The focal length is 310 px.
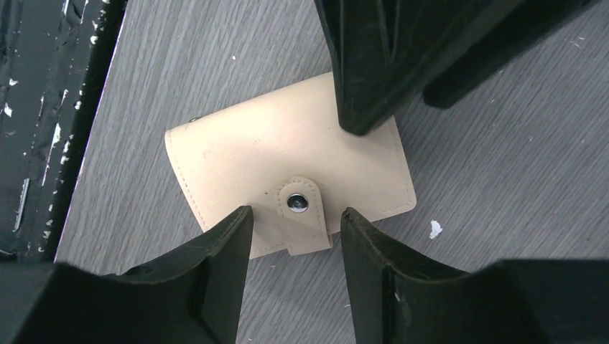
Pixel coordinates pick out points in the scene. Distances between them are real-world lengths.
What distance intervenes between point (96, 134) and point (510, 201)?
222 mm

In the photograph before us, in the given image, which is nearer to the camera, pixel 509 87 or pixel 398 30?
pixel 398 30

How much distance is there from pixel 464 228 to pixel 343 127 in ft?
0.30

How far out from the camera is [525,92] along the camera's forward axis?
14.3cm

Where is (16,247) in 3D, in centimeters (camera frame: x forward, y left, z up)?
(19.3, 17.8, -4.5)

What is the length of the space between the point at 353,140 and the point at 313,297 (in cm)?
10.1

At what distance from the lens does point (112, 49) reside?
157mm

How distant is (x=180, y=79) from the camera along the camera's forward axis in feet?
0.51

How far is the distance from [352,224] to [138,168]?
125mm

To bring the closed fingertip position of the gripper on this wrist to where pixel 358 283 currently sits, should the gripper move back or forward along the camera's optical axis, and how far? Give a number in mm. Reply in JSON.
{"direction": "back", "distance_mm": 46}

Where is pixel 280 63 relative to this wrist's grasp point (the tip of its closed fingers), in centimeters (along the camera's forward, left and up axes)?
(0.1, 0.7, 7.3)

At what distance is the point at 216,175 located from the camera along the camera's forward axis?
0.473ft

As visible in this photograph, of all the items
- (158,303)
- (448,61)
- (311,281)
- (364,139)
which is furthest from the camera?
(311,281)

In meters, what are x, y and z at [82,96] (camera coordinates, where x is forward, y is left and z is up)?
(0.164, 0.116, 0.042)

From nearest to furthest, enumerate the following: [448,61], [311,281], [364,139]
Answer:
[448,61], [364,139], [311,281]

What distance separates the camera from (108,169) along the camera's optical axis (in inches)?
6.84

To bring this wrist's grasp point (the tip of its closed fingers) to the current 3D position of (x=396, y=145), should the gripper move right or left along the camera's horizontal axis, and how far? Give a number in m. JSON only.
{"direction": "right", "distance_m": 0.045}

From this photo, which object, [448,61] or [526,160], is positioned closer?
[448,61]

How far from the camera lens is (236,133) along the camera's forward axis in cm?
13.9

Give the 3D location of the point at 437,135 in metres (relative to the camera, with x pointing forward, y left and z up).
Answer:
(0.152, -0.067, 0.020)

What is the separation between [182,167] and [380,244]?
3.87 inches

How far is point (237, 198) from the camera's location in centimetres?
14.7

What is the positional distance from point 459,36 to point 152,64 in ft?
0.47

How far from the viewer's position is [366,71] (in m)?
0.10

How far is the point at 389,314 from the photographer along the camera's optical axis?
68 millimetres

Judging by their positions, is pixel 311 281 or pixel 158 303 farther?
pixel 311 281

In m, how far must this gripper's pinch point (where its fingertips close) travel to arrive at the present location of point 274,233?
0.01
